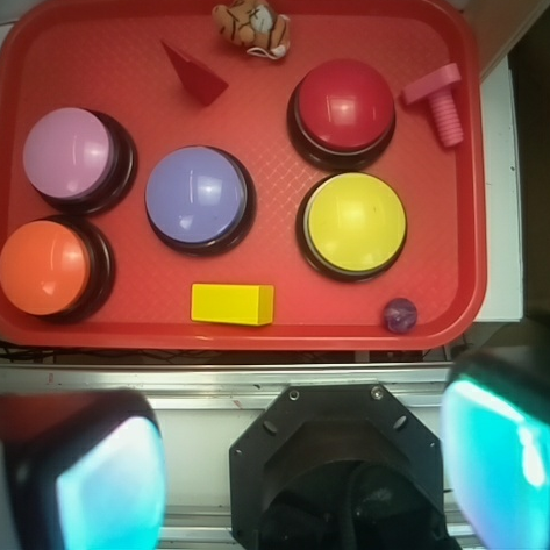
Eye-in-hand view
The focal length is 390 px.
width of the red button? roughly 72 millimetres
Estimate the camera's range to the red button. It's 280 millimetres away.
What's the as-the-crow-flies distance from the red block at pixel (194, 76) to the red button at pixel (342, 105)? About 112 millimetres apart.
